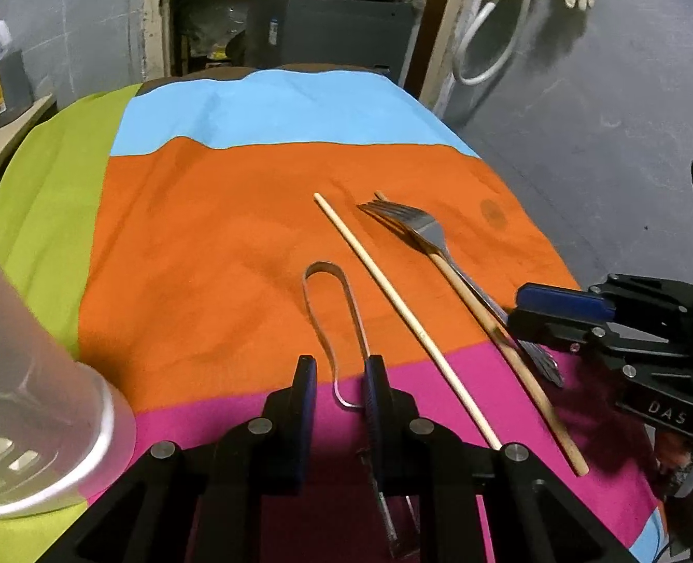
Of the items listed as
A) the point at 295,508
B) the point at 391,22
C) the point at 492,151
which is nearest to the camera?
the point at 295,508

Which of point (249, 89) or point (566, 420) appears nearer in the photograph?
point (566, 420)

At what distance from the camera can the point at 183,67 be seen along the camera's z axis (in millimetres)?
1090

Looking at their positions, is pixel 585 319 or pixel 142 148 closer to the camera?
pixel 585 319

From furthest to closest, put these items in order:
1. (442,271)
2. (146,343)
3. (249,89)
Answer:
(249,89), (442,271), (146,343)

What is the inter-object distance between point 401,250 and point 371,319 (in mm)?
55

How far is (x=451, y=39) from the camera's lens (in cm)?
61.7

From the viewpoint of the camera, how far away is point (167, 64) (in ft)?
1.53

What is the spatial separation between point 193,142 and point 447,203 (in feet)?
0.67

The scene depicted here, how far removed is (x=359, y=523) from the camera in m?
0.10

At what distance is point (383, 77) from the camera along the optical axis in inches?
14.56

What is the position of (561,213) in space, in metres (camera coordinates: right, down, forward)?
(0.524, -0.164, 0.633)

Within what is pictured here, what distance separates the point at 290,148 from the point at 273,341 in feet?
0.54

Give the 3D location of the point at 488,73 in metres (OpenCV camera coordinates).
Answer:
(0.368, -0.534, 0.632)

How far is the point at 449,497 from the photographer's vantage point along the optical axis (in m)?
0.05

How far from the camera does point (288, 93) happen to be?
0.29 meters

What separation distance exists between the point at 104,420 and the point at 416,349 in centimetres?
14.5

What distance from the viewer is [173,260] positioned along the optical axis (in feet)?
0.51

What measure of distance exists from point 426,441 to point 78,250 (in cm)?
20.8

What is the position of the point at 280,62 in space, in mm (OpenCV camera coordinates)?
(-209, -708, 838)

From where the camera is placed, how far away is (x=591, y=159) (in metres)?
0.51

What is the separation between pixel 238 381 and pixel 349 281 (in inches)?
3.10
